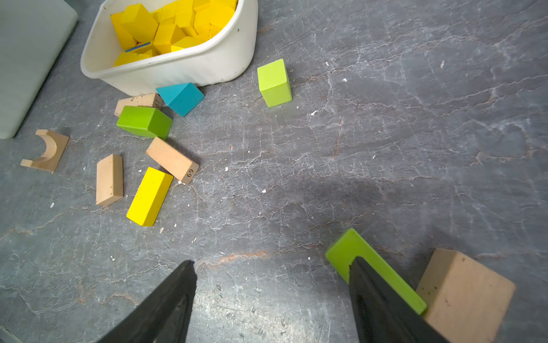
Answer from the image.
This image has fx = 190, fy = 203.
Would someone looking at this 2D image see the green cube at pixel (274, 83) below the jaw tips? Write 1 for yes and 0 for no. 0
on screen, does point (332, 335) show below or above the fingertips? below
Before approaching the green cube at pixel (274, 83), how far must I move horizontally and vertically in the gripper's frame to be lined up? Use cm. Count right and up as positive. [0.4, 7.0]
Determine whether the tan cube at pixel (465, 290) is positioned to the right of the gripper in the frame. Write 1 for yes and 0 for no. 1
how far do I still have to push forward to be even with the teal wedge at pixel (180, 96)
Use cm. 18.9
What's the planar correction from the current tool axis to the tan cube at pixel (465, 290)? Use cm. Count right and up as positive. [11.6, -2.5]
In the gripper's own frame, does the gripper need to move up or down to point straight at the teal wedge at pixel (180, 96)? up
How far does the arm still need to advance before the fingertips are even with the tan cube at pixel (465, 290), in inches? 0.4
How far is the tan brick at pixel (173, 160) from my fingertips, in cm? 18.6
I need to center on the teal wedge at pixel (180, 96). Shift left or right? left
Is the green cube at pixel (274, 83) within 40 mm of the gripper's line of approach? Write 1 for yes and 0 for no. 0
